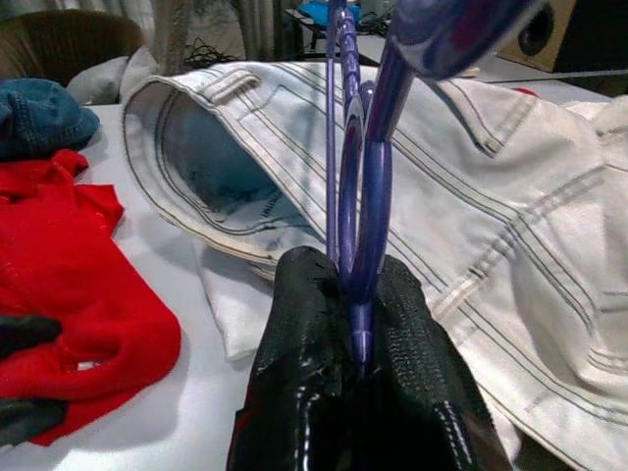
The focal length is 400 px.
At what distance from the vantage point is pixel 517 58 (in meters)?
0.973

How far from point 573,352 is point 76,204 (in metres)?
0.389

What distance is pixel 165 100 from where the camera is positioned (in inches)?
10.90

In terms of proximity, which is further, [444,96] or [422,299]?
[444,96]

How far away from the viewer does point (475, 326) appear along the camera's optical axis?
22.4 centimetres

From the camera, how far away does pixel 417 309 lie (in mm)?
68

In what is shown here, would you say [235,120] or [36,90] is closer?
[235,120]

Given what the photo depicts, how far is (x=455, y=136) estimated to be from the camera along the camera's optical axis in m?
0.249

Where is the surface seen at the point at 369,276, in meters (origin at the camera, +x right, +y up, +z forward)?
(0.009, -0.008, 0.066)

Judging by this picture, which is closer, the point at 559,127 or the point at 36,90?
the point at 559,127

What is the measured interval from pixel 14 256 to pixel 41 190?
11.5cm

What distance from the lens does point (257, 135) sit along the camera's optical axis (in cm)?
24.9

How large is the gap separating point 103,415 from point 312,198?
0.173 meters

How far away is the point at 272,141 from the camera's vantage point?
253 mm

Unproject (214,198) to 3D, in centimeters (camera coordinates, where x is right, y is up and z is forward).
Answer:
(-8.5, 2.7, 34.0)

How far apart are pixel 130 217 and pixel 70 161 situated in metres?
0.114

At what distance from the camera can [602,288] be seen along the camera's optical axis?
0.215 m

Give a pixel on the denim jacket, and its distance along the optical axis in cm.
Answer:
(492, 215), 24.1 cm
